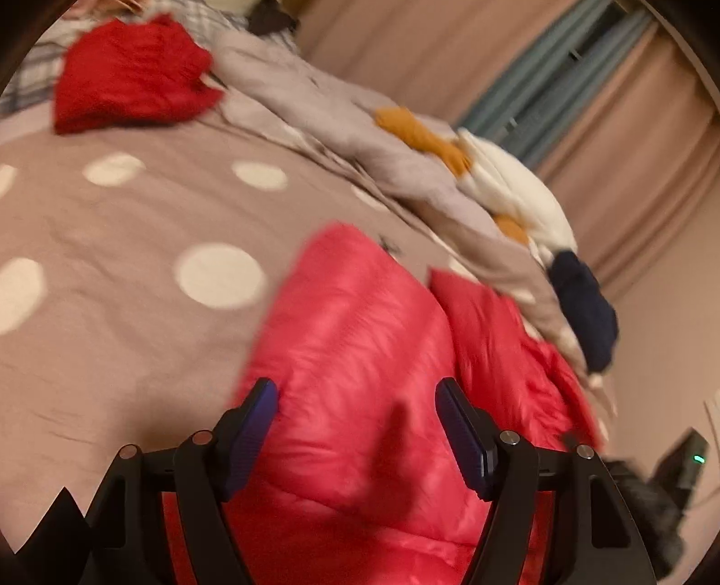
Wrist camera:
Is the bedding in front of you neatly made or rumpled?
Rumpled
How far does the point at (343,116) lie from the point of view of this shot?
55.6 centimetres.
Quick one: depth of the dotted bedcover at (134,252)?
15.6 centimetres.
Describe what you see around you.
You are looking over a bed with a brownish cover that has large pale dots, and a puffy red garment lies right in front of your gripper. Another red item sits toward the upper left, while rumpled greyish bedding, something white and orange, and a dark blue item lie along the far side. Pinkish-beige and blue-grey curtains hang in the background.
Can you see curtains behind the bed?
Yes, there are.
